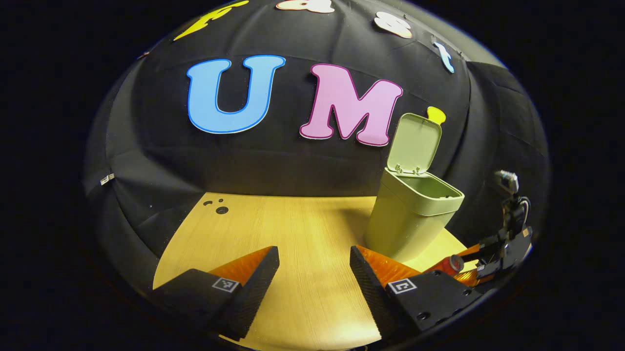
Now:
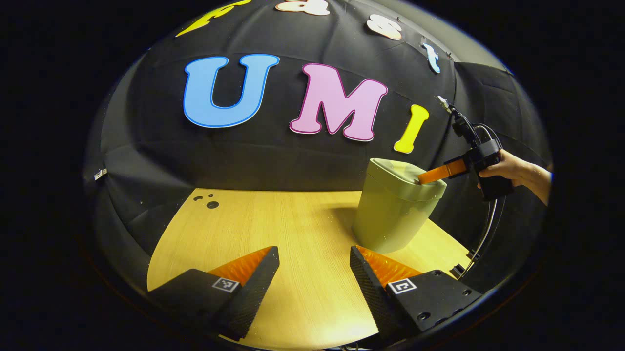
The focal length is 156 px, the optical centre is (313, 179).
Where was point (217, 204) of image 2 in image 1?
[226, 209]
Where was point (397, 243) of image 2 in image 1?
[409, 253]
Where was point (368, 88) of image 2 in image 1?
[382, 89]
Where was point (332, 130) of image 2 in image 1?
[344, 135]
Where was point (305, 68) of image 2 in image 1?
[314, 69]
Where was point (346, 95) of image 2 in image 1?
[359, 98]
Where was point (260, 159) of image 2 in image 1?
[271, 165]
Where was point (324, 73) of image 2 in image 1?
[335, 74]
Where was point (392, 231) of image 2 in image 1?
[403, 245]
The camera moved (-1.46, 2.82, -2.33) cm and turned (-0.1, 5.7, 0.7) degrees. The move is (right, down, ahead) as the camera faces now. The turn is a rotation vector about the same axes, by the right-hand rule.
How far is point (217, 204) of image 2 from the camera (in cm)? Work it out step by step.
In image 1: (226, 209)
Lens distortion: too large to triangulate
Depth by eye ≈ 56.0 cm
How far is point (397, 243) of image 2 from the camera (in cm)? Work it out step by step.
In image 1: (409, 253)
Lens distortion: too large to triangulate
Depth by eye ≈ 41.4 cm
